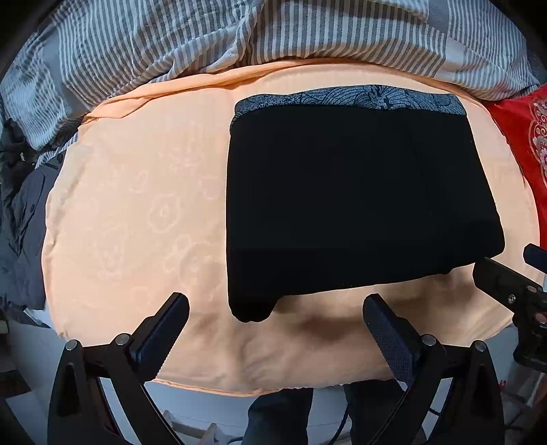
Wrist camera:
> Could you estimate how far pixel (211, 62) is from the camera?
28.0 cm
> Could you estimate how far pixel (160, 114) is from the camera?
28.7 cm
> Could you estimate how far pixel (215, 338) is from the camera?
21.8 cm
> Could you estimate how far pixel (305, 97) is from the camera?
17.3 cm
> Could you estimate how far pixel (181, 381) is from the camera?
21.5 cm
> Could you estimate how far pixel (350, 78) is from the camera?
28.0 cm
